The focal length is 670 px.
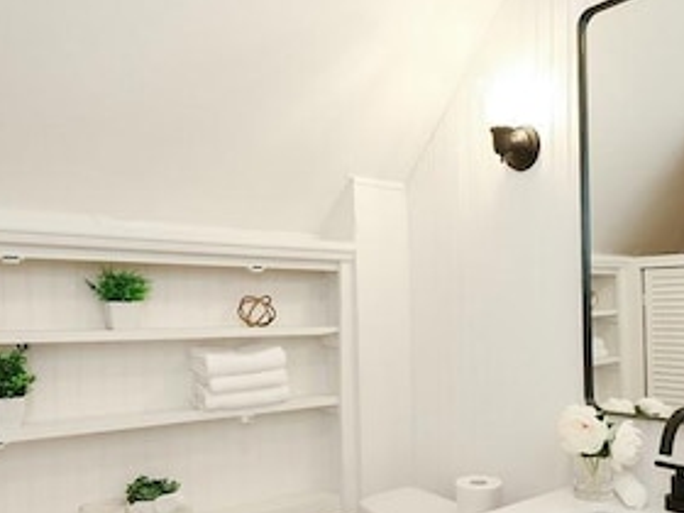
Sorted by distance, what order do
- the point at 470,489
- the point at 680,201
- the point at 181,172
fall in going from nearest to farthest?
the point at 680,201 → the point at 470,489 → the point at 181,172

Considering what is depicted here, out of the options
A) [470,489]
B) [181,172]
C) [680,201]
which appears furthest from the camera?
[181,172]

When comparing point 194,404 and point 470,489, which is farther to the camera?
point 194,404

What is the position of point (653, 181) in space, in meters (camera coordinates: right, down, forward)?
(0.71, -0.17, 1.44)

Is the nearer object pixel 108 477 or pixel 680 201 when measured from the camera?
pixel 680 201

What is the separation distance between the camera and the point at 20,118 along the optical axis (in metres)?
1.71

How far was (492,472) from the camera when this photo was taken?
1831 millimetres

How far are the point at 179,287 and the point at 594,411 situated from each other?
1251 mm

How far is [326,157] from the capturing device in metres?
2.09

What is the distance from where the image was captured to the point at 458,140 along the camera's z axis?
6.65 ft

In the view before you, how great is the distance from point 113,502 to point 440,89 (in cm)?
150

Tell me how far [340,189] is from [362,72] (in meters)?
0.42

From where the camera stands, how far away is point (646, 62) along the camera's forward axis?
1493 mm

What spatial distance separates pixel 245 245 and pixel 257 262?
0.09 meters

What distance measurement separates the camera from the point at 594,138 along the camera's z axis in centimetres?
160

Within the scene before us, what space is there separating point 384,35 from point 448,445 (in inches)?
47.3

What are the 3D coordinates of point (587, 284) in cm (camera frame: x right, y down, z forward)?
(60, 7, 156)

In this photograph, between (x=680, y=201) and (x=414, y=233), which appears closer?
(x=680, y=201)

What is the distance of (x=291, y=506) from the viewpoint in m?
2.06

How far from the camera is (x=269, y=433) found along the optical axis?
7.19ft

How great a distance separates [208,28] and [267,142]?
1.22 ft

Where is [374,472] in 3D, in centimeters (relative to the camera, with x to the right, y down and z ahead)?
(12, 70, 213)

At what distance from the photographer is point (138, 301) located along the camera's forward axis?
1.93m
